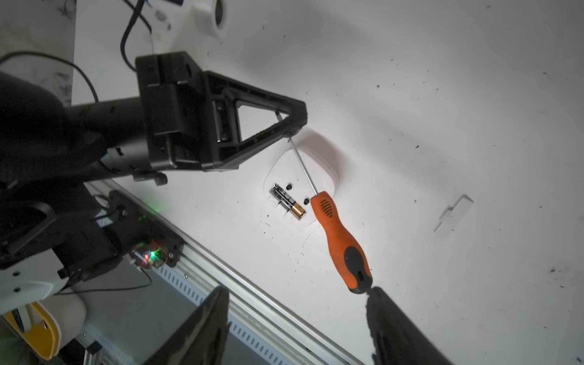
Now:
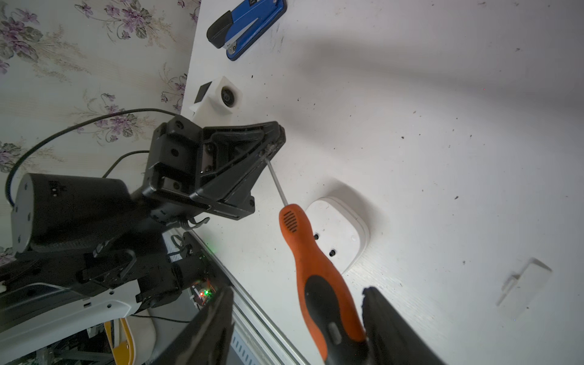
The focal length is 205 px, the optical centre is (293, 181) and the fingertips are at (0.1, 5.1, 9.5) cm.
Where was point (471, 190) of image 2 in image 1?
[428, 139]
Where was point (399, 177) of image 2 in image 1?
[369, 127]
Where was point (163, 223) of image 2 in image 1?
[112, 171]
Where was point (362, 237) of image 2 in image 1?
[335, 185]
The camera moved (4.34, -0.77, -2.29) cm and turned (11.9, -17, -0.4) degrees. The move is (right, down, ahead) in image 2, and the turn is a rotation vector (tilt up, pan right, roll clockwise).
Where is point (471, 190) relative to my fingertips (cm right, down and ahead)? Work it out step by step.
Same point in image 1: (428, 139)
Lens distortion: small
Without the rotation = (428, 139) rotated by (-11.9, 17, 0.4) degrees = (535, 178)
Parallax in x = 535 - 471 = 64 px
Pixels from centre = 535 - 293 = 242 px
Depth = (focal length * move right - pixels from centre * move ahead) / parallax = (205 * 4.34 - 242 * (-2.29)) / 64 = (889.7 - (-554.18)) / 64 = 1443.88 / 64 = 22.6 cm
Right of the camera = (x - centre x) * depth / focal length = (471 - 293) * 22.6 / 205 = 19.6 cm
Down from the camera = (y - centre y) * depth / focal length = (190 - 181) * 22.6 / 205 = 1.0 cm
From the fingertips = (right, down, depth) - fingertips = (19.6, 1.0, 22.6) - (0.1, 5.1, 9.5) = (19.5, -4.1, 13.1) cm
If I closed now, would that point be between the fingertips? no
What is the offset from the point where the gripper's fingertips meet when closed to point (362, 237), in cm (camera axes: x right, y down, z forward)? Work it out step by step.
Same point in image 1: (335, 185)
Lens distortion: small
Without the rotation = (335, 185) rotated by (-11.9, 17, 0.4) degrees = (407, 232)
Parallax in x = 407 - 362 = 45 px
Pixels from centre = 407 - 293 = 114 px
Depth = (focal length * move right - pixels from centre * move ahead) / parallax = (205 * 4.34 - 114 * (-2.29)) / 45 = (889.7 - (-261.06)) / 45 = 1150.76 / 45 = 25.6 cm
Right of the camera ≈ 8.6 cm
Down from the camera ≈ 6.6 cm
From the fingertips = (right, down, depth) - fingertips = (8.6, 6.6, 25.6) - (0.1, 5.1, 9.5) = (8.5, 1.5, 16.1) cm
If I closed now, would that point be between the fingertips? no
